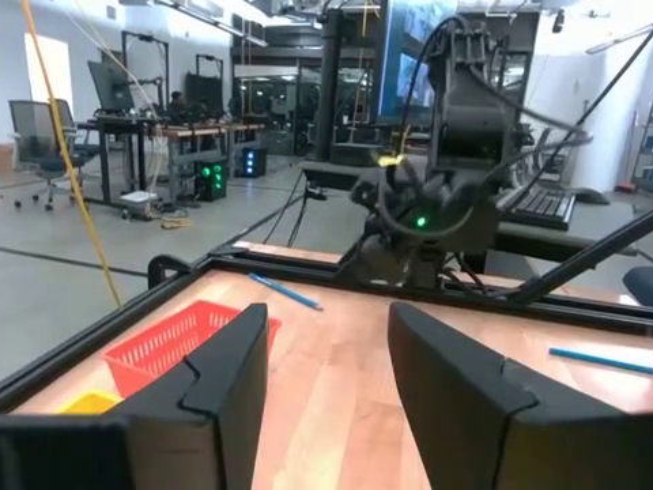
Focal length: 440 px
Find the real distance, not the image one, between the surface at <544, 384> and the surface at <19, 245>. Best guess: 411 cm.
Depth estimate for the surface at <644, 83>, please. Somewhere near 518 cm.
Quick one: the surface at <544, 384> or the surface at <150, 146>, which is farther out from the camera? The farther one is the surface at <150, 146>.
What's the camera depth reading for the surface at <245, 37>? About 567 cm from the camera.
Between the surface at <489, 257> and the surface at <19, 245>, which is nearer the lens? Pretty sure it's the surface at <489, 257>.
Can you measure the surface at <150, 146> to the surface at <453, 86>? About 512 cm.
